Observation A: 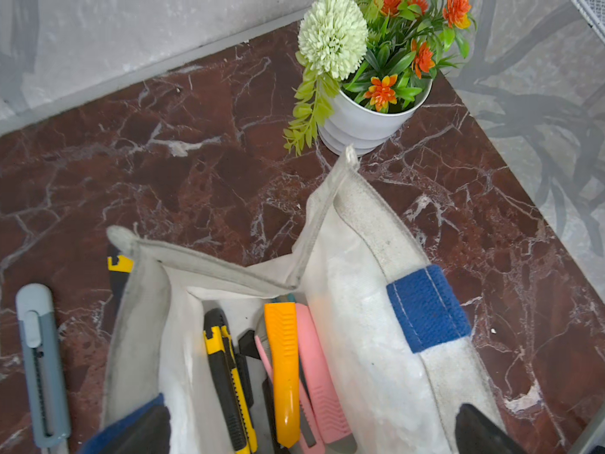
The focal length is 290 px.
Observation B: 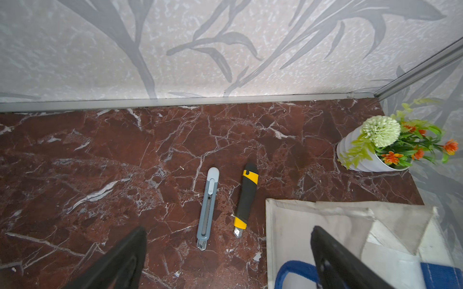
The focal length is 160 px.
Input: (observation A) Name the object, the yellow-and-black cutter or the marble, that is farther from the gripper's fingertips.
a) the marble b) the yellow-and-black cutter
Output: a
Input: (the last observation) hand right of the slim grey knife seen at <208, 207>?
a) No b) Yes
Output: b
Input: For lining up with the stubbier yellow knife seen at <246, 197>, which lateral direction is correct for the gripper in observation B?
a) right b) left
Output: a
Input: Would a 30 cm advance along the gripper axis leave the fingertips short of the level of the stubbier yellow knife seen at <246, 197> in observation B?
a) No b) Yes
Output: a
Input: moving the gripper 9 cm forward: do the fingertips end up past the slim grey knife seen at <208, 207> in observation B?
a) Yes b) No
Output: b
